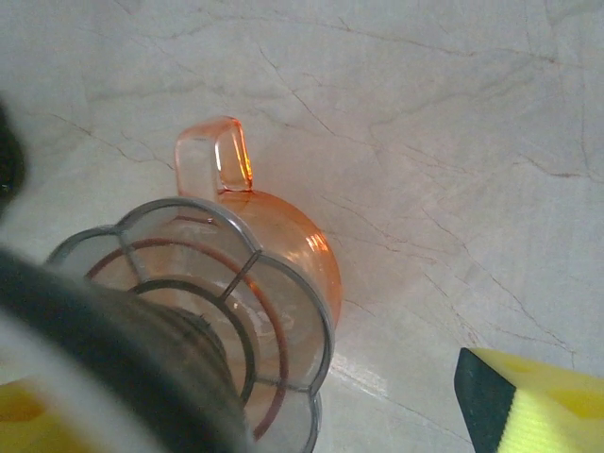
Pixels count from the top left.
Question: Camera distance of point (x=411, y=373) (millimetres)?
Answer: 197 millimetres

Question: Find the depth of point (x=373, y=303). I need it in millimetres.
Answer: 195 millimetres

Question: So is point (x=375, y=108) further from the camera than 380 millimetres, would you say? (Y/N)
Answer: N

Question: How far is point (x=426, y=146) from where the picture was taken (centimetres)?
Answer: 18.3 centimetres

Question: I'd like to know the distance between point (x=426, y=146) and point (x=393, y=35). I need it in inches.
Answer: 2.2 inches

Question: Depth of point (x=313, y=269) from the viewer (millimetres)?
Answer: 196 millimetres

